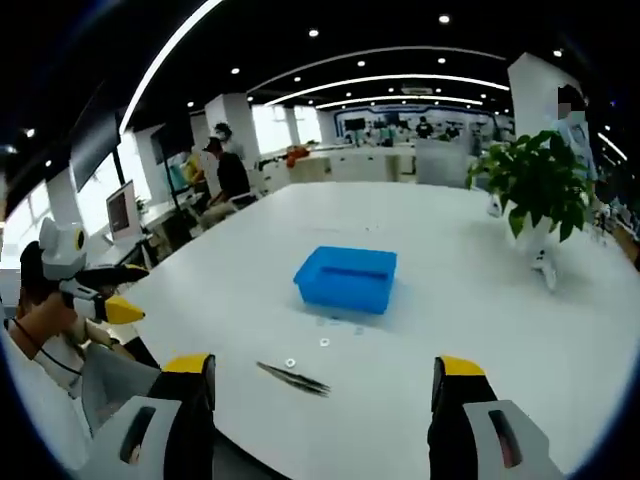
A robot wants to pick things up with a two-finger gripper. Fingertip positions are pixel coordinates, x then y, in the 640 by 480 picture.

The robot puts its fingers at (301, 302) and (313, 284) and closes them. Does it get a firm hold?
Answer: No

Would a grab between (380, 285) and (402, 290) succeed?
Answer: Yes

